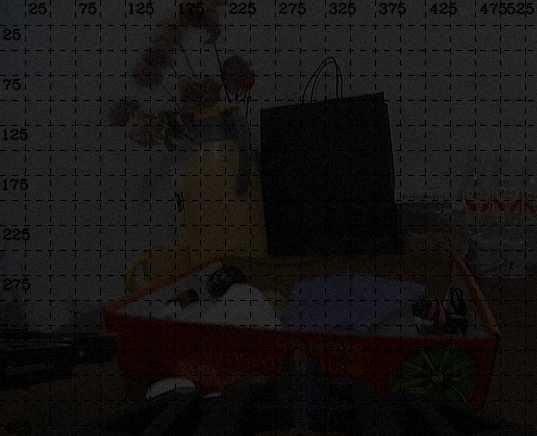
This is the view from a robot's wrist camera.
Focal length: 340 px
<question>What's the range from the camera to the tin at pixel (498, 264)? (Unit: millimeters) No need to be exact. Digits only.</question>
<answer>485</answer>
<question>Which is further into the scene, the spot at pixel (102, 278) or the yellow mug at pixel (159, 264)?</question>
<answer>spot at pixel (102, 278)</answer>
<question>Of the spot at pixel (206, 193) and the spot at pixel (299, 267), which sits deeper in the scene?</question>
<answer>spot at pixel (206, 193)</answer>
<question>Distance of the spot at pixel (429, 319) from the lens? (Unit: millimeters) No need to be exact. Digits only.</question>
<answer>289</answer>
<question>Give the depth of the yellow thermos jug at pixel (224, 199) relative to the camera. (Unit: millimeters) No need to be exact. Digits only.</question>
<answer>555</answer>
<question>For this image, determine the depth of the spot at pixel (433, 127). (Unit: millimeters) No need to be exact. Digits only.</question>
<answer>633</answer>
